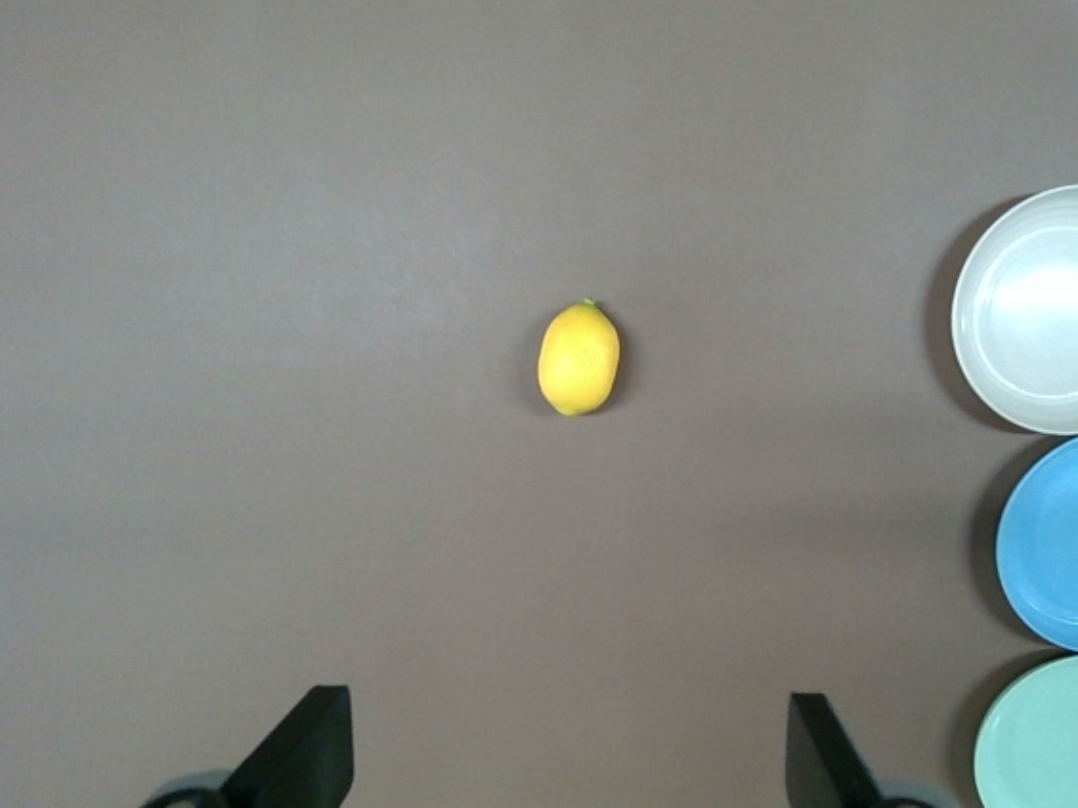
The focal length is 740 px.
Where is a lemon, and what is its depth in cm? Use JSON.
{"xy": [580, 354], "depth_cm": 56.8}
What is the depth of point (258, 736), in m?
0.686
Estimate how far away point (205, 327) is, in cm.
62.4
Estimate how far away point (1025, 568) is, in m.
0.640
